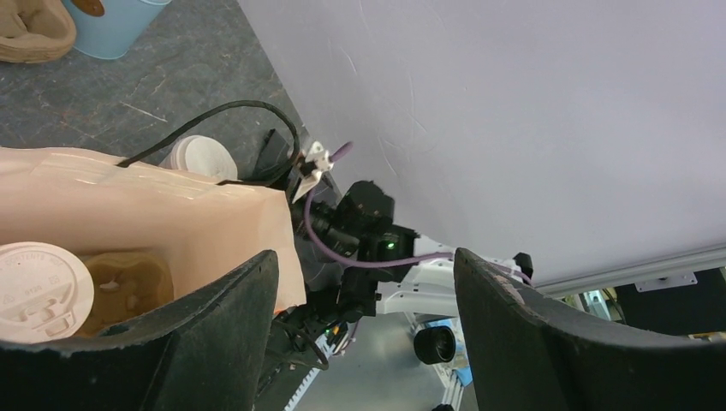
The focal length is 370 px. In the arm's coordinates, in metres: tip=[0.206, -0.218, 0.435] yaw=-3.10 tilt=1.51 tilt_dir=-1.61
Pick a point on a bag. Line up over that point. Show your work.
Bag: at (94, 207)
Going straight down, the gripper lands at: (34, 375)
Error right in the image ≈ -0.047 m (as if seen from straight overhead; perspective puts the point's pixel right of the landing spot)
Error up in the image ≈ 0.104 m
Image right, in the arm's axes = (cos(yaw), sin(yaw)) = (cos(-3.10), sin(-3.10)) = (-0.999, -0.042)
Image up, in the arm's axes = (-sin(yaw), cos(yaw)) = (0.042, -0.999)
Move = error right × image right + error up × image up = -0.047 × (-0.999, -0.042) + 0.104 × (0.042, -0.999) = (0.051, -0.102) m
New position = tip + move = (0.206, -0.218) + (0.051, -0.102) = (0.257, -0.320) m
Length of the move = √(0.051² + (-0.102)²) = 0.114 m
Lined up before the move (within 0.02 m)? 0.114 ≥ 0.02, so no
